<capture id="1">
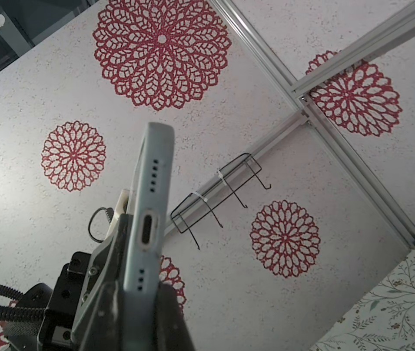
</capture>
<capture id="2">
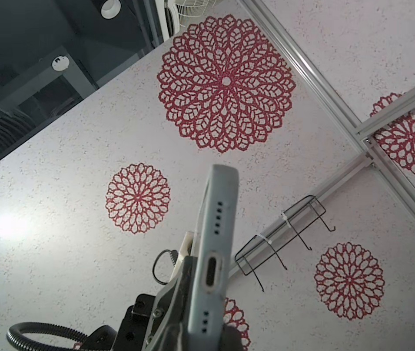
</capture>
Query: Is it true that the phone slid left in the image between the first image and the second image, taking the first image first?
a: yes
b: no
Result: b
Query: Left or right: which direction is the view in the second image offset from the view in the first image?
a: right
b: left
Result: b
